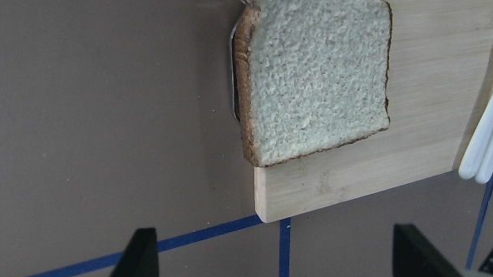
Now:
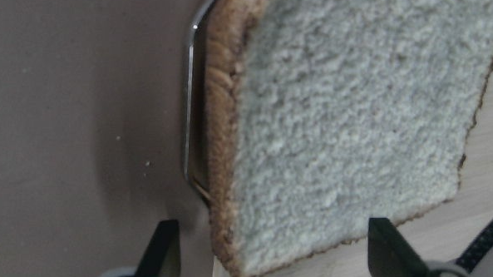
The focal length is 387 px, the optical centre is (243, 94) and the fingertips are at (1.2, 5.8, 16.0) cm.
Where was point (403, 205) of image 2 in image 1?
[353, 130]
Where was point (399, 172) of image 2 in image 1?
[346, 108]
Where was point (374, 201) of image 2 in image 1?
[333, 126]
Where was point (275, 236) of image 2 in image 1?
[276, 143]
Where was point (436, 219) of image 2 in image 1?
[393, 147]
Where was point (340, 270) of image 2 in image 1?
[333, 179]
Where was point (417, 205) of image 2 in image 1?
[362, 130]
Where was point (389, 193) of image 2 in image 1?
[342, 121]
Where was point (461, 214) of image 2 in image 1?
[416, 143]
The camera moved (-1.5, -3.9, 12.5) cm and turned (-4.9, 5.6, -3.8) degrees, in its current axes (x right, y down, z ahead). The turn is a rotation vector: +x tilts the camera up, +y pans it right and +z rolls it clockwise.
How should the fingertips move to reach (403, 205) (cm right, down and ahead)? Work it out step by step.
Match in image 1: (353, 130)
Lens distortion: small
Corrected for the turn = (353, 130) rotated by (4.9, -5.6, 3.8) degrees = (311, 102)
Shift in y = 102 - 205 = -103 px
Pixels from centre = 102 - 94 = 8 px
Depth = (focal length * move down - pixels from centre * move ahead) / shift = (387 * (-3.9) - 8 * 12.5) / (-103) = (-1509.3 - 100) / (-103) = -1609.3 / (-103) = 15.6 cm
Right of the camera = (x - centre x) * depth / focal length = (403 - 243) * 15.6 / 387 = 6.4 cm
Down from the camera = (y - centre y) * depth / focal length = (205 - 94) * 15.6 / 387 = 4.5 cm
From the fingertips = (right, down, depth) - fingertips = (6.4, 4.5, 15.6) - (1.2, 5.8, 16.0) = (5.2, -1.3, -0.4) cm
Between the fingers? no
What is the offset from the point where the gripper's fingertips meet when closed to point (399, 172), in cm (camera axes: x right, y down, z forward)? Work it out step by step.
Match in image 1: (346, 108)
Lens distortion: small
Corrected for the turn = (346, 108) rotated by (4.9, -5.6, 3.8) degrees = (306, 80)
Shift in x = 306 - 399 = -93 px
Pixels from centre = 306 - 243 = 63 px
Depth = (focal length * move right - pixels from centre * move ahead) / shift = (387 * (-1.5) - 63 * 12.5) / (-93) = (-580.5 - 787.5) / (-93) = -1368 / (-93) = 14.7 cm
Right of the camera = (x - centre x) * depth / focal length = (399 - 243) * 14.7 / 387 = 5.9 cm
Down from the camera = (y - centre y) * depth / focal length = (172 - 94) * 14.7 / 387 = 3.0 cm
From the fingertips = (right, down, depth) - fingertips = (5.9, 3.0, 14.7) - (1.2, 5.8, 16.0) = (4.7, -2.8, -1.3) cm
Between the fingers? no
